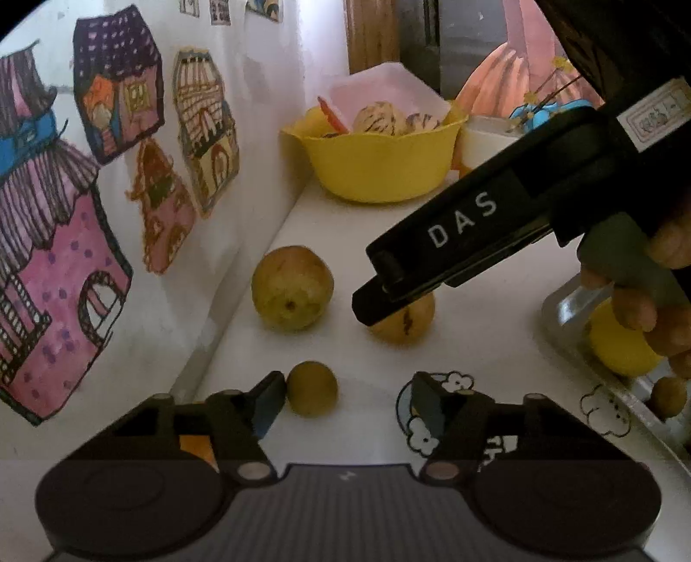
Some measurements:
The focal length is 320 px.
how wide would u say the small fruit near (291,282) is
Options: 27 millimetres | 50 millimetres
Answer: 50 millimetres
Which of the two, the yellow fruit near (613,344) or the metal tray, is further from the camera?
Options: the yellow fruit | the metal tray
Answer: the metal tray
Range to the yellow bowl?
Options: 150 millimetres | 298 millimetres | 75 millimetres | 594 millimetres
Answer: 298 millimetres
Camera distance of the small fruit near (291,282)?
Options: 180 millimetres | 109 millimetres
Answer: 180 millimetres
